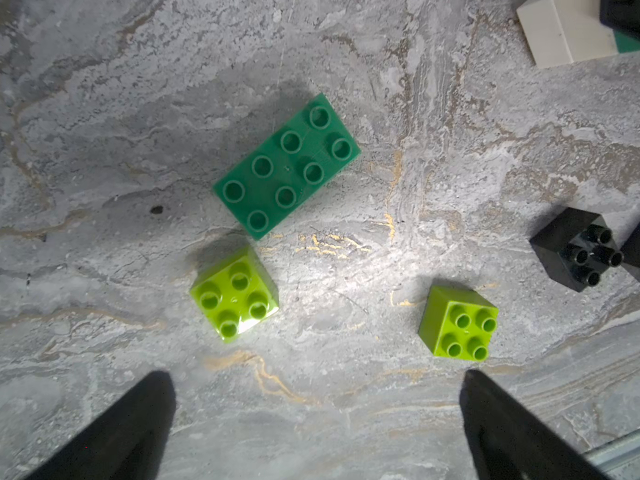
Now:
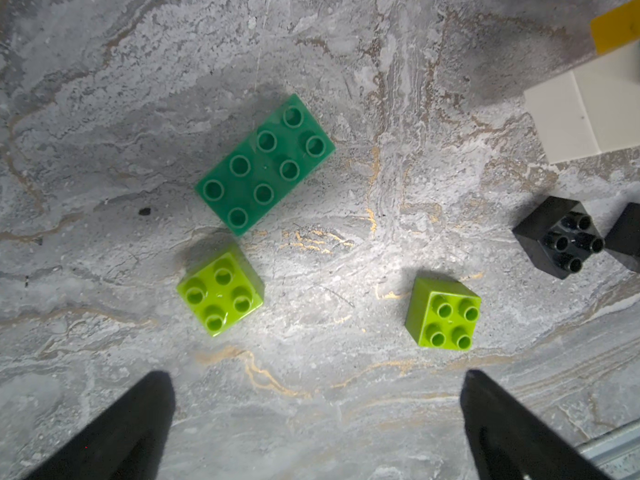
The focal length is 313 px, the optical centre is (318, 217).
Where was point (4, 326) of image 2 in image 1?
[3, 326]
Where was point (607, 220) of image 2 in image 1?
[622, 233]
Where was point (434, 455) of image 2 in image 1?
[440, 462]
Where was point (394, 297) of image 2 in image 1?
[408, 305]
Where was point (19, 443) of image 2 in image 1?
[16, 447]
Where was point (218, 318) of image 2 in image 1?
[232, 324]
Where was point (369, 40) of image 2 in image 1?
[397, 39]
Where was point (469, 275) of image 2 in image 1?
[484, 285]
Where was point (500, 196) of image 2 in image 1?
[520, 206]
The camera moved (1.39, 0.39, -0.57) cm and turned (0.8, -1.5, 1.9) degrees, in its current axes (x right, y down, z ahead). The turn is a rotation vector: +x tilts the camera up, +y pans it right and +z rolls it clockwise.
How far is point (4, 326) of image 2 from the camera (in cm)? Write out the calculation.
Same point in image 1: (3, 326)
Lens distortion: small
Without the rotation = (3, 326) rotated by (-0.8, 1.5, -1.9) degrees = (21, 338)
Shift in x = 21 − 4 = 17 px
Pixels from centre = 21 − 318 = -297 px
Depth = (focal length × move right − pixels from centre × move ahead) / shift = (313 × 1.39 − (-297) × (-0.57)) / 17 = (435.07 − 169.29) / 17 = 265.78 / 17 = 15.6 cm
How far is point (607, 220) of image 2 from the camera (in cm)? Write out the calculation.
Same point in image 1: (622, 233)
Lens distortion: small
Without the rotation = (622, 233) rotated by (-0.8, 1.5, -1.9) degrees = (639, 227)
Shift in x = 639 − 607 = 32 px
Pixels from centre = 639 − 318 = 321 px
Depth = (focal length × move right − pixels from centre × move ahead) / shift = (313 × 1.39 − 321 × (-0.57)) / 32 = (435.07 − (-182.97)) / 32 = 618.04 / 32 = 19.3 cm
